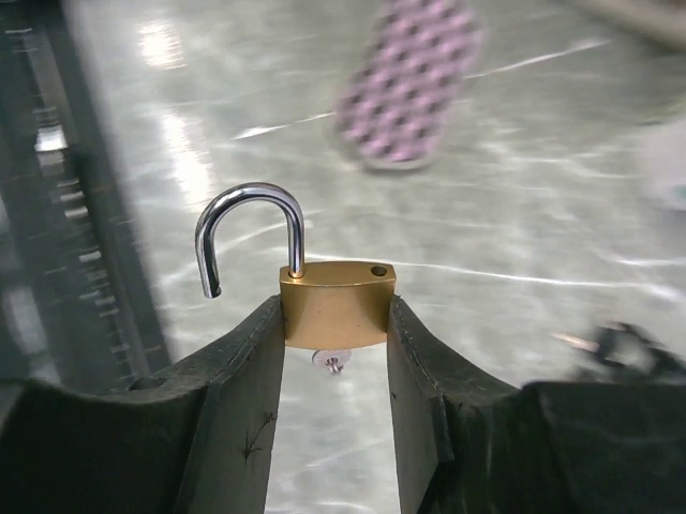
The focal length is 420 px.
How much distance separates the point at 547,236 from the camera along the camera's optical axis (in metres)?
0.370

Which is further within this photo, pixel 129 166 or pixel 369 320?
pixel 129 166

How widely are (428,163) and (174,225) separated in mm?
221

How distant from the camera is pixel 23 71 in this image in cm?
34.0

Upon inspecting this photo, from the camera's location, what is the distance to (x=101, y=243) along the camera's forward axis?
13.80 inches

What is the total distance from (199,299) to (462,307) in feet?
0.740

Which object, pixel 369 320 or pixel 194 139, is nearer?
pixel 369 320

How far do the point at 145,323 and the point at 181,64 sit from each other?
219 mm

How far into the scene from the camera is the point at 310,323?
13.7 cm

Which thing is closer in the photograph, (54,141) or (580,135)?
(54,141)

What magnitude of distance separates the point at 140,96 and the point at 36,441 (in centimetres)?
37.5

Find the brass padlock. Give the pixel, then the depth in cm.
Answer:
(336, 302), 13.2 cm

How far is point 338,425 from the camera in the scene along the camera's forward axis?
366mm

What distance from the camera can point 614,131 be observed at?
370mm

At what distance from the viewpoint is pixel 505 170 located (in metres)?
0.366

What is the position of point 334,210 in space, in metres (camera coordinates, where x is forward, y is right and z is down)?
(0.359, -0.014, -0.038)

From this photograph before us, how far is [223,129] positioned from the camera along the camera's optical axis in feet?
1.151

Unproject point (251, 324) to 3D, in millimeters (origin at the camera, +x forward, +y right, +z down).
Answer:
(112, -27, 19)
